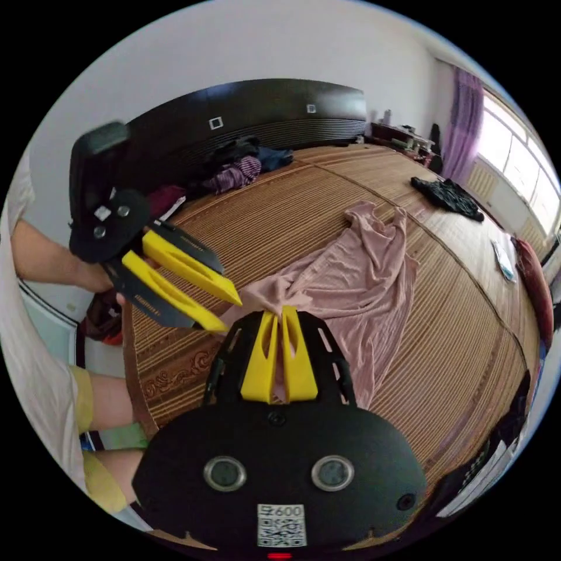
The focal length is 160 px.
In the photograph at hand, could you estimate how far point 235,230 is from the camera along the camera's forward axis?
1.417 ft

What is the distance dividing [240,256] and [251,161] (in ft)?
1.573

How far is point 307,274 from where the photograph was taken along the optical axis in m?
0.318

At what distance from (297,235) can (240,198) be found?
268 millimetres

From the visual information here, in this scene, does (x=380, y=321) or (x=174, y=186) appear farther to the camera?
(x=174, y=186)

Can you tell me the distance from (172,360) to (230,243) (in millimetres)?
309

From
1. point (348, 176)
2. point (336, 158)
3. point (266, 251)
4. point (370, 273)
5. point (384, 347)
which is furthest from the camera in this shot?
point (336, 158)

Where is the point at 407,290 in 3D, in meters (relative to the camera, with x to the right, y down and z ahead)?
(0.267, 0.005, 0.276)

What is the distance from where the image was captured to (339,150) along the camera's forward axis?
2.430 ft

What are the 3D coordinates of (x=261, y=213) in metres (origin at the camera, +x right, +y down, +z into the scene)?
(-0.046, -0.219, 0.454)

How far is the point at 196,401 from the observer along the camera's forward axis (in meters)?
0.233

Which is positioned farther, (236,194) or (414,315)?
(236,194)

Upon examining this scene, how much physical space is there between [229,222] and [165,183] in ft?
1.944

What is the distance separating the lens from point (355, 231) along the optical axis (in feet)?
1.161

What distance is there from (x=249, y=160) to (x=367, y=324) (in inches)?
28.00

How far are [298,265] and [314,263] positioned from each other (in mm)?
35

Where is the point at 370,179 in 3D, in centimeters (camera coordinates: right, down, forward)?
(36.5, -42.1, 50.1)

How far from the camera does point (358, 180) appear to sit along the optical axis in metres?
0.496

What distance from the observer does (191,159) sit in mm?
622

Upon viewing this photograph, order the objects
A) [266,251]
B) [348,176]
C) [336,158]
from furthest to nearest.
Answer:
[336,158] > [348,176] > [266,251]

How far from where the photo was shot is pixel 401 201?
16.25 inches

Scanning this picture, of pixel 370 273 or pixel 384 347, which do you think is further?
pixel 370 273

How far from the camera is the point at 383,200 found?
0.418 m
